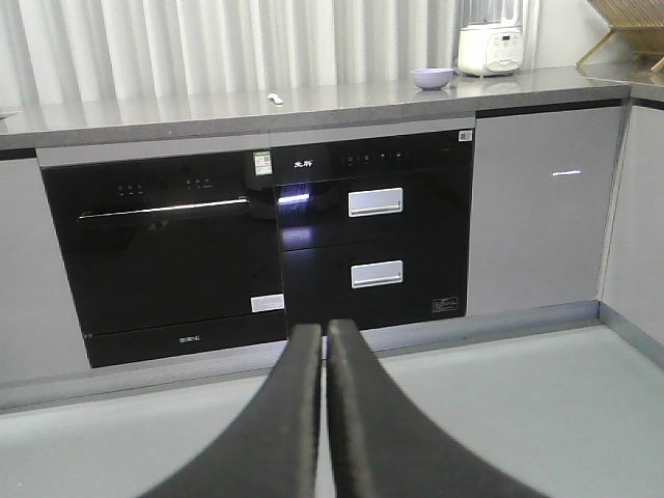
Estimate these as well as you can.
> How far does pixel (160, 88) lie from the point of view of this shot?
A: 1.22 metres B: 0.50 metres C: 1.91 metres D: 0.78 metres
C
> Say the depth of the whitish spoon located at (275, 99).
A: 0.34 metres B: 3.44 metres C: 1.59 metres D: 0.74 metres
C
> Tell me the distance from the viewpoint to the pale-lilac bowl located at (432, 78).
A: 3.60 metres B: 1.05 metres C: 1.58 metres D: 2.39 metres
C
